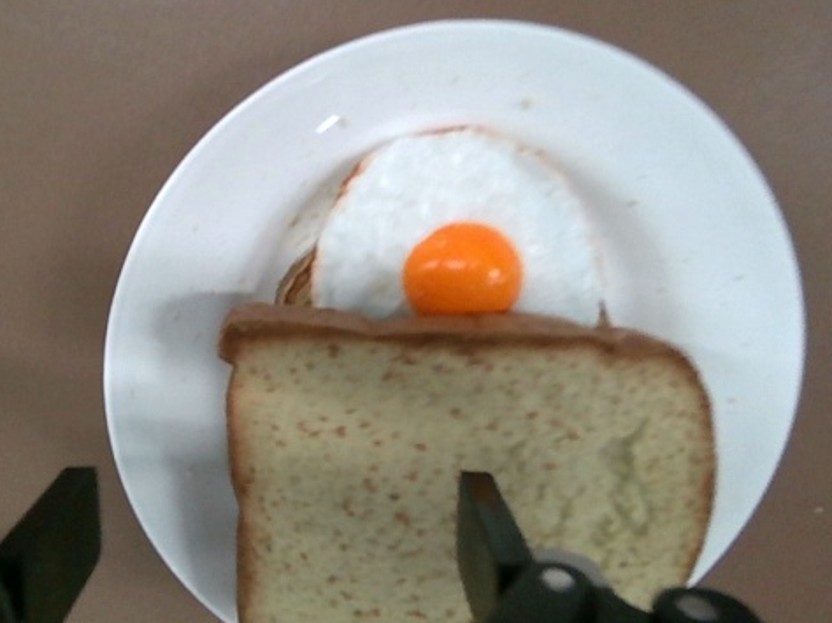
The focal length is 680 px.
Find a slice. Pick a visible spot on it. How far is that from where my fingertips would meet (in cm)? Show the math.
Where the fingertips would meet: pixel (284, 494), depth ≈ 16.4 cm
Slice: pixel (357, 418), depth ≈ 19.5 cm
Forward = object depth - fingertip depth = 19.5 - 16.4 = 3.1 cm
Right of the fingertips ≈ 1.9 cm
Down from the fingertips ≈ -1.1 cm
Distance = sqrt(forward^2 + right^2 + down^2) = sqrt(3.1^2 + 1.9^2 + (-1.1)^2) = 3.8 cm
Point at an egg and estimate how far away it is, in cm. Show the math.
Position in the image: (451, 221)
Opposite edges: (325, 219), (590, 228)
Span in pixels = sqrt((590 - 325)^2 + (228 - 219)^2) = 265 px
Physical span ≈ 8.5 cm
Depth = focal length * physical span / span in pixels = 680 * 8.5 / 265 = 21.8 cm
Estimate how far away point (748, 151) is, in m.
0.244
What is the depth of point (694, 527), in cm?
20.7
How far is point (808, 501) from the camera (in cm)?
27.2
